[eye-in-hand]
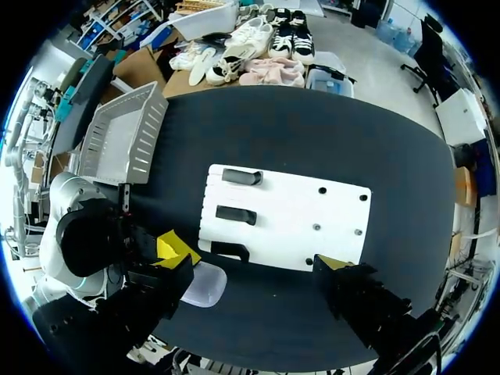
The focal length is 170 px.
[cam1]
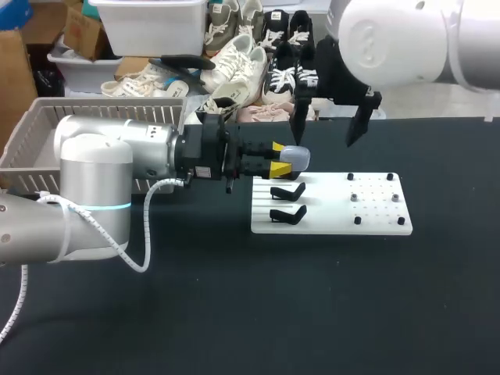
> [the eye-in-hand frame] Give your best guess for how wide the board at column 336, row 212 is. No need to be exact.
About 158 millimetres
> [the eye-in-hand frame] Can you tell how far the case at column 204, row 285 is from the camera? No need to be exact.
About 105 millimetres
